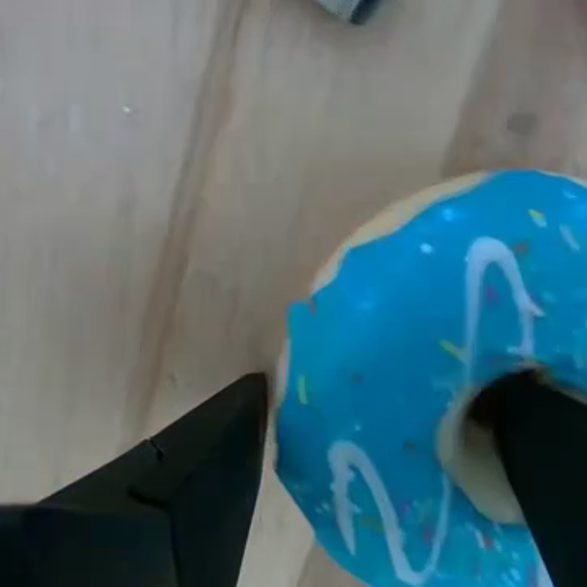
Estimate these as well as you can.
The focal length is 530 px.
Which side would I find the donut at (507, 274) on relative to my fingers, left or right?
right
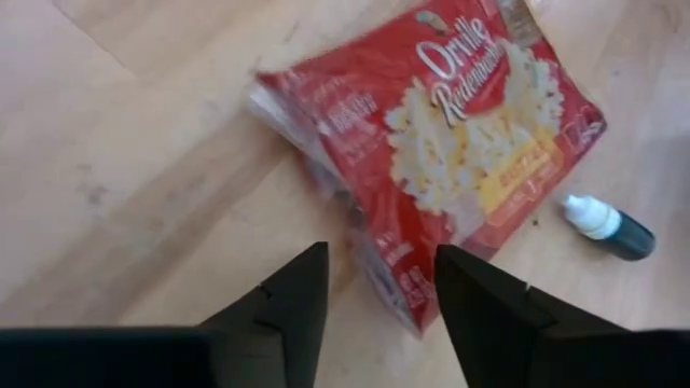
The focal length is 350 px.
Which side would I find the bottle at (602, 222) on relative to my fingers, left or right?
right
